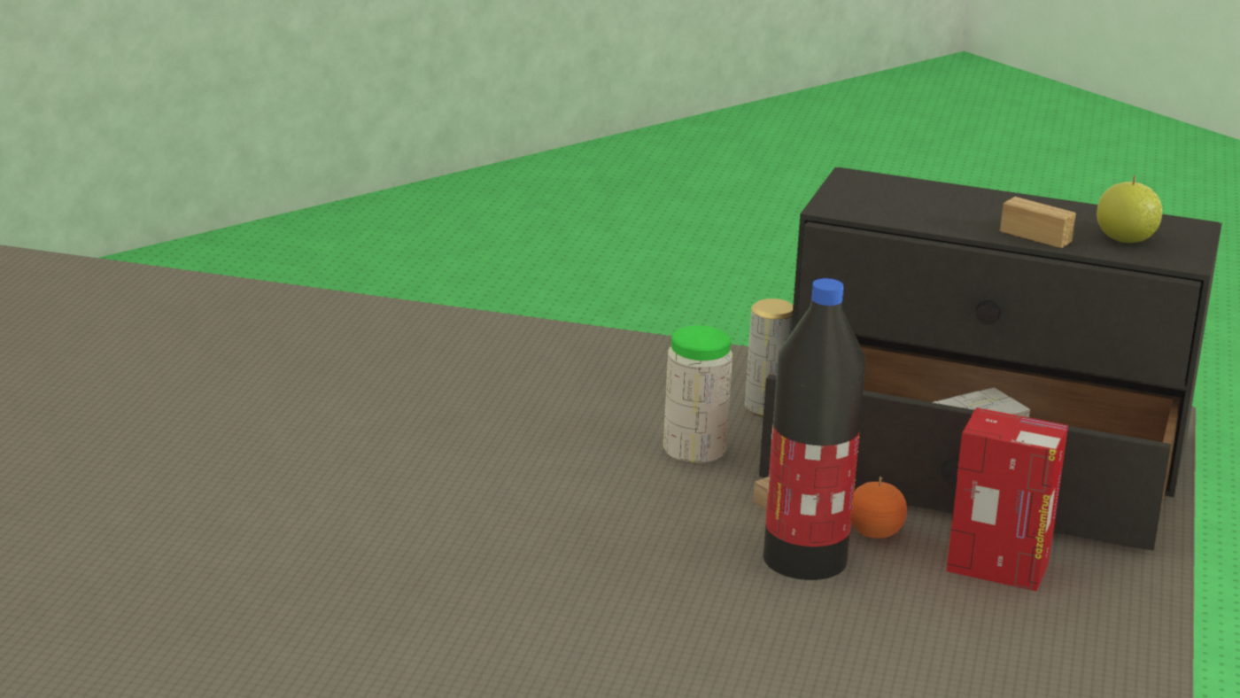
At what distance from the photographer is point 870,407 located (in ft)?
7.57

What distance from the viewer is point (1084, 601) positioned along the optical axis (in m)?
2.18

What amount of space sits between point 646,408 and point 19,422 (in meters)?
0.72

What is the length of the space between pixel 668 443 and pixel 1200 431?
5.894ft

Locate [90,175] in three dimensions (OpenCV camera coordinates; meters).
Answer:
(-1.086, -0.355, 4.392)

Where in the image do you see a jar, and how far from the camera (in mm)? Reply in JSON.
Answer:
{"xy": [697, 394], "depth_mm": 2380}

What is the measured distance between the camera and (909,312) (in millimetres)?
2397

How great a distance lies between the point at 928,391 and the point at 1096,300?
0.24 m

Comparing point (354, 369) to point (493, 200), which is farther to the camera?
point (493, 200)

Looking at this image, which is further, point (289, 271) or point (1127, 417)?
point (289, 271)

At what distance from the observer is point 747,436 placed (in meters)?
2.49

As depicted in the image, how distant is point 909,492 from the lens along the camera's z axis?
2333 mm

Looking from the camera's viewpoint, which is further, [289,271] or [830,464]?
[289,271]

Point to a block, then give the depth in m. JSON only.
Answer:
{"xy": [1037, 222], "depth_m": 2.344}

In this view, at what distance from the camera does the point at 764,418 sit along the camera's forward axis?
2355 millimetres

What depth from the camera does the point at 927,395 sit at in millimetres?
2472

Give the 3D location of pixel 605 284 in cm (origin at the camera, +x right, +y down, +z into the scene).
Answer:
(-3.0, -13.3, 443.9)

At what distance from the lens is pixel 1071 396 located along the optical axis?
2.42 metres

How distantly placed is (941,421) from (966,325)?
14.5 cm
